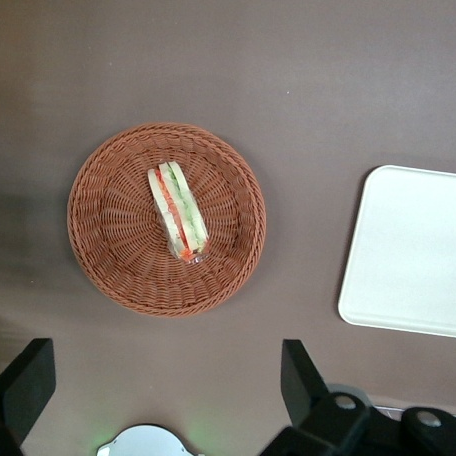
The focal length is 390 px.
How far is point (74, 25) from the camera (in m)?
0.567
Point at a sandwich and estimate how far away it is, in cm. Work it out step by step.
Pixel: (173, 198)
Edge pixels: (163, 163), (195, 261)
Size in the image = √((195 − 163)² + (261 − 163)²) = 103 px
Real size ≈ 14.9 cm
Distance = focal length × real size ÷ size in the image = 390 × 14.9 ÷ 103 = 56.4 cm
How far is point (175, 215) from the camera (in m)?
0.522
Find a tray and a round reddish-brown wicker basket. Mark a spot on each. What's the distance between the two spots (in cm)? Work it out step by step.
Tray: at (431, 266), depth ≈ 62.2 cm
Round reddish-brown wicker basket: at (115, 231), depth ≈ 61.8 cm
Offset in the image plane ≈ 51.1 cm
Depth offset = 62.2 − 61.8 = 0.4 cm
Distance = √(offset in the image plane² + depth offset²) = √(51.1² + 0.4²) = 51.1 cm
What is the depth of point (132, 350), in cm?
68.0
